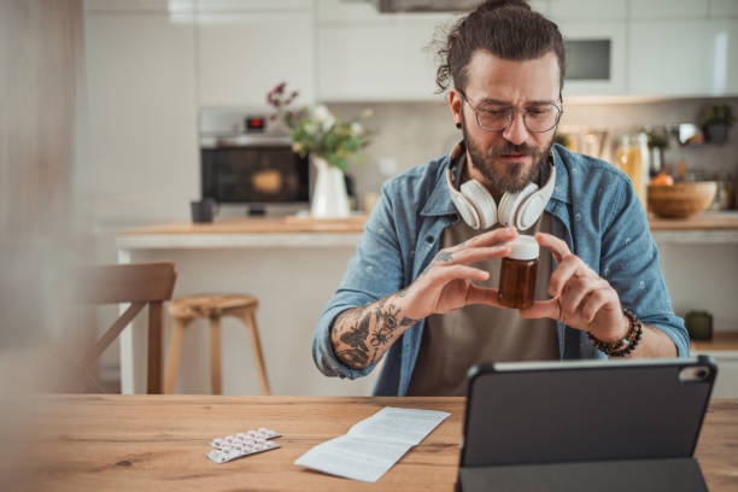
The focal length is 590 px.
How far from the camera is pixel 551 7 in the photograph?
3934 mm

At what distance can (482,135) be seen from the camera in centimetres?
125

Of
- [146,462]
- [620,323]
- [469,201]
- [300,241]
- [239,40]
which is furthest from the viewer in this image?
[239,40]

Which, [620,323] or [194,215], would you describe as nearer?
[620,323]

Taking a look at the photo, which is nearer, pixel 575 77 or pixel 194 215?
pixel 194 215

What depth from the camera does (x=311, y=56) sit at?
392cm

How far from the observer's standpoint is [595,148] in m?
3.89

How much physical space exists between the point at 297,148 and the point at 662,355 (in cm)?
193

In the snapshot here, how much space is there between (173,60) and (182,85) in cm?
17

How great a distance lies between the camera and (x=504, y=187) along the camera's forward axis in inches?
50.7

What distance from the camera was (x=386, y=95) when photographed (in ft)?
13.3

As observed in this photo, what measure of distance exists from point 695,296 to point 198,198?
2.98m

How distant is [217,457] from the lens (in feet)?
2.76

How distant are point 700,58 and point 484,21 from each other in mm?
3417

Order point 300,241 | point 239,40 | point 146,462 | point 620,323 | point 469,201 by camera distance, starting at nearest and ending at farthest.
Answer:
point 146,462 < point 620,323 < point 469,201 < point 300,241 < point 239,40

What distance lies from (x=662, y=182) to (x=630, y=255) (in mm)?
1361

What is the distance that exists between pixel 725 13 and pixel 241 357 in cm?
378

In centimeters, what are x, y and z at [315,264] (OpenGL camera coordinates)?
(-23, -8, -257)

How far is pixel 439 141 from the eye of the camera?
180 inches

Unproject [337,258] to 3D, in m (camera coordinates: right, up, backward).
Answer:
(-0.14, -0.05, -2.56)

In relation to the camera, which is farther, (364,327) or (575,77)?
(575,77)

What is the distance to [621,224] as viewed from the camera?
1.33 m

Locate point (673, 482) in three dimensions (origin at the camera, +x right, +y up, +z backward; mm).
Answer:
(334, -260, -651)
